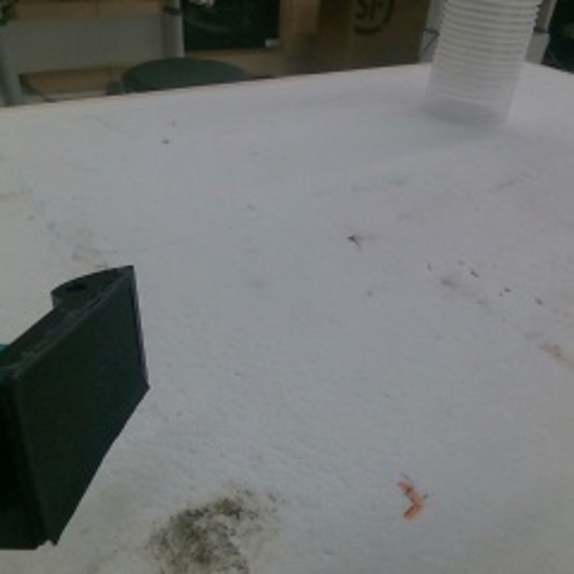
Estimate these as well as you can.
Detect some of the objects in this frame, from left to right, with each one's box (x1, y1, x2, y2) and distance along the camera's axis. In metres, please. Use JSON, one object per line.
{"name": "cardboard box", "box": [22, 67, 127, 98], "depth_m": 1.768}
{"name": "black stool", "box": [122, 57, 251, 93], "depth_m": 1.186}
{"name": "stacked clear plastic cups", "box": [426, 0, 538, 124], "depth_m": 0.390}

